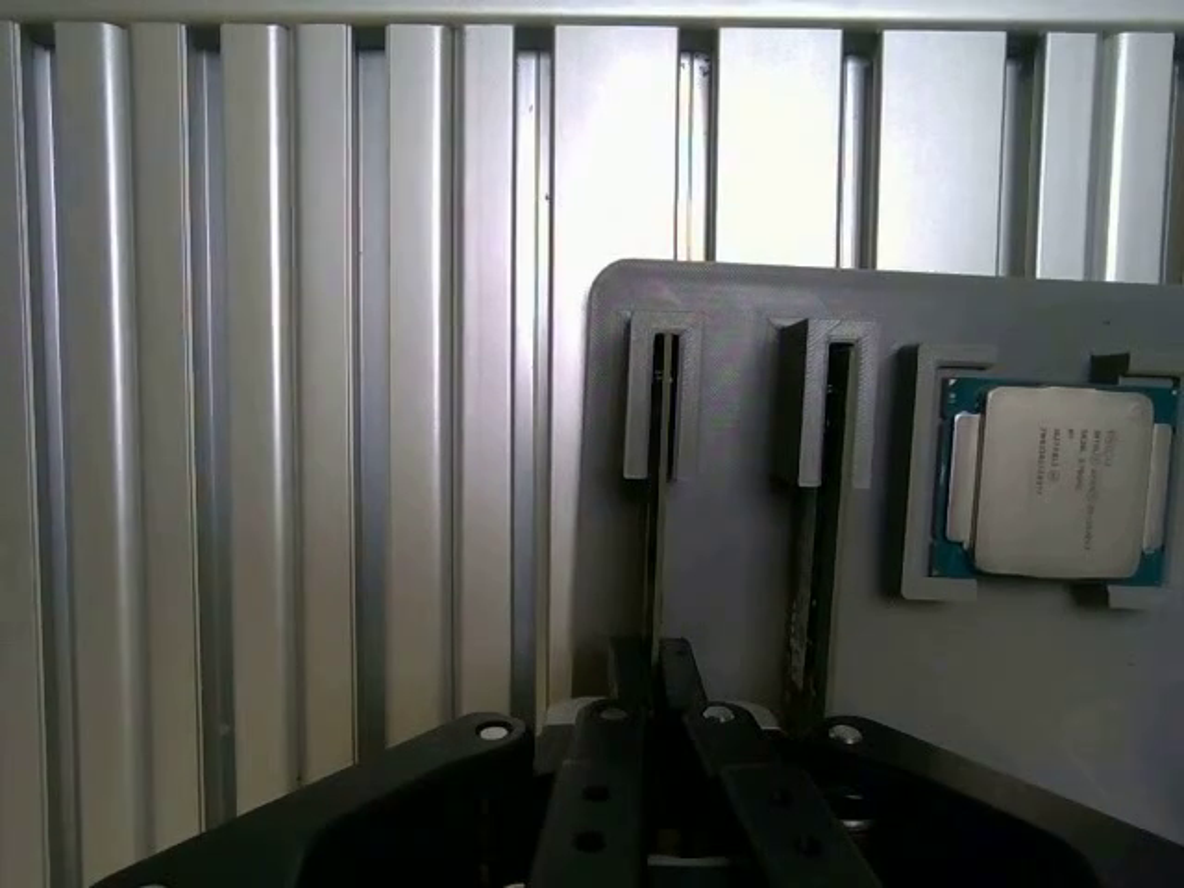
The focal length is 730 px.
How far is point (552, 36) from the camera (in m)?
0.177
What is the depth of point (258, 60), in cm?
17.6
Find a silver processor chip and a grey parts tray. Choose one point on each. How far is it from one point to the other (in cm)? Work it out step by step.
Silver processor chip: at (1062, 452), depth ≈ 15.8 cm
Grey parts tray: at (811, 609), depth ≈ 16.0 cm
Gap in the image plane ≈ 6.5 cm
Depth gap = 16.0 - 15.8 = 0.2 cm
Total distance = sqrt(gap in the image plane^2 + depth gap^2) = sqrt(6.5^2 + 0.2^2) = 6.5 cm
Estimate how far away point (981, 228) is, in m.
0.177
